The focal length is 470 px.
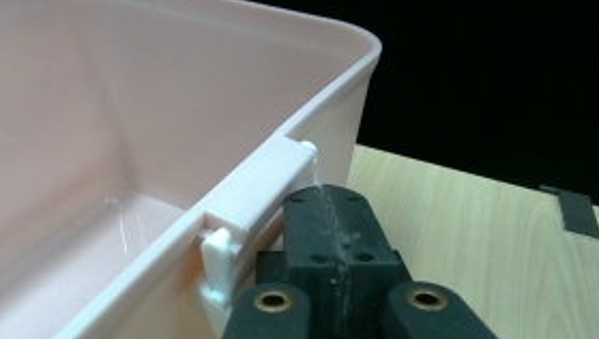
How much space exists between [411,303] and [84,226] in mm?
234

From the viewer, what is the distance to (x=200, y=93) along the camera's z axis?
0.23 metres

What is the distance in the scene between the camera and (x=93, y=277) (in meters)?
0.23

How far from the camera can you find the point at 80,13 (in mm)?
233

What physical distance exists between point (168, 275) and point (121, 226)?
0.20 m

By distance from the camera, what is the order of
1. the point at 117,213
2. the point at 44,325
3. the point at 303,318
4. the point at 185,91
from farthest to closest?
1. the point at 117,213
2. the point at 185,91
3. the point at 44,325
4. the point at 303,318

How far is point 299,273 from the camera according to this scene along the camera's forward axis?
0.07 metres

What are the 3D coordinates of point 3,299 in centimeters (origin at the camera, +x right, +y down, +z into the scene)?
(-13.9, 6.1, 20.9)

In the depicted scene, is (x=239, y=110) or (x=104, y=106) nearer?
(x=239, y=110)

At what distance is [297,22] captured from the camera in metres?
0.19

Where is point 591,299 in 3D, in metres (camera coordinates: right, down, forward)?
(0.156, 0.070, 0.250)

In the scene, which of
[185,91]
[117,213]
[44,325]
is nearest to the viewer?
[44,325]

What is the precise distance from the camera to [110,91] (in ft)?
0.83

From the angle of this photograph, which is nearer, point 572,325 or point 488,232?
point 572,325

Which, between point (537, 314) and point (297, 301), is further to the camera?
point (537, 314)

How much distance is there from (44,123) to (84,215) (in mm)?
58

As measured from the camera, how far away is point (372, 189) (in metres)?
0.32

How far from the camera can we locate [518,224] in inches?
11.78

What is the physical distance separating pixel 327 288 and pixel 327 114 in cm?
6.5

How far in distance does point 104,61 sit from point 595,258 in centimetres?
30.2

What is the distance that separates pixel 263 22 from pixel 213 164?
8.3 centimetres

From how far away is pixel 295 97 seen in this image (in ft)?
0.67

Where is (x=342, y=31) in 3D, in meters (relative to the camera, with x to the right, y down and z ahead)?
(0.016, -0.053, 0.182)
